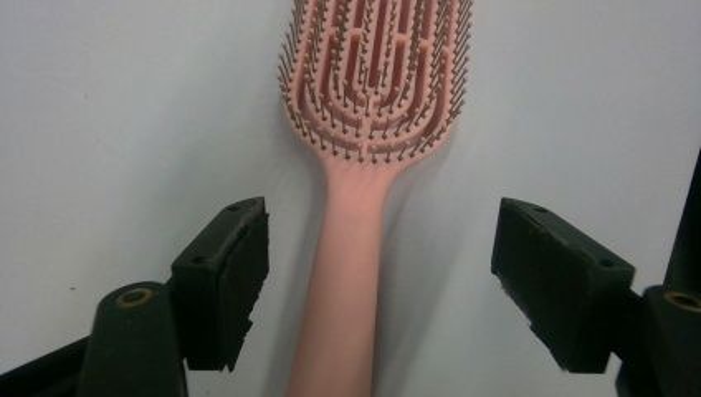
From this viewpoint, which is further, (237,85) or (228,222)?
(237,85)

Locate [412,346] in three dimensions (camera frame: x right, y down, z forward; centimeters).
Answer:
(2.4, 5.8, 14.1)

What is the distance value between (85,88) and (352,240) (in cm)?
14.0

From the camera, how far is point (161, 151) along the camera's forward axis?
0.154 meters

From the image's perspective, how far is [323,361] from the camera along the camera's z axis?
0.358ft

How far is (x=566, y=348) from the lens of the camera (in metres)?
0.073

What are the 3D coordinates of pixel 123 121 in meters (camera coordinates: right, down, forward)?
(-0.100, -0.034, 0.156)

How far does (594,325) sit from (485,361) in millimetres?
82

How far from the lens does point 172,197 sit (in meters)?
0.150

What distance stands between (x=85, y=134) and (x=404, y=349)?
0.163 meters

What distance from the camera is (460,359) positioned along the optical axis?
0.462 ft

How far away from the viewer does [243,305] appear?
0.081m

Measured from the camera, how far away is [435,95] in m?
0.135

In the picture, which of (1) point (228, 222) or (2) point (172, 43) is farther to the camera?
(2) point (172, 43)

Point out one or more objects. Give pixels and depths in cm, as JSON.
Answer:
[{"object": "handle", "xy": [343, 273], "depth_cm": 12.0}]

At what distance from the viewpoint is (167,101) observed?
0.520ft

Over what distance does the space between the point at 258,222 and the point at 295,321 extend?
0.218 ft

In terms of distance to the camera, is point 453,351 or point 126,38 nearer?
point 453,351
